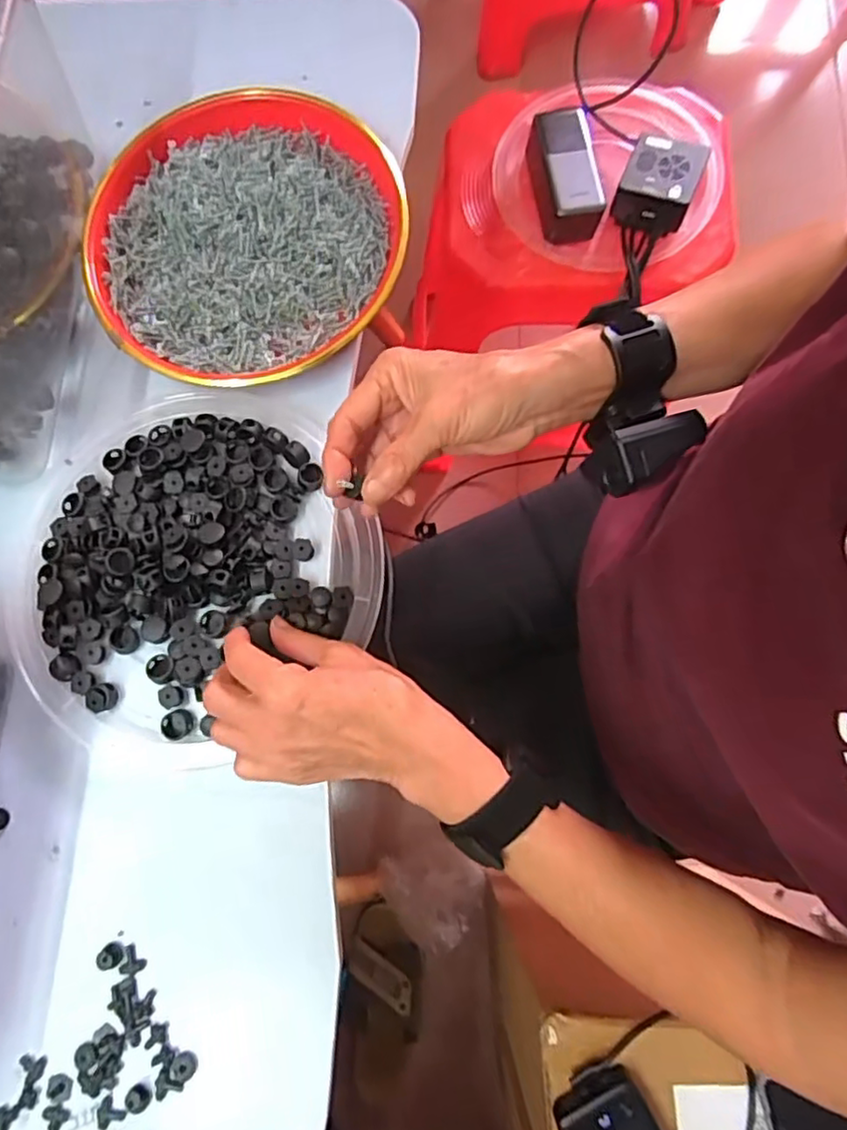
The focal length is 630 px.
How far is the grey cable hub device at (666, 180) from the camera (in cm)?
66.8
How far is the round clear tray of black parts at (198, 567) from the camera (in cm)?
40.4
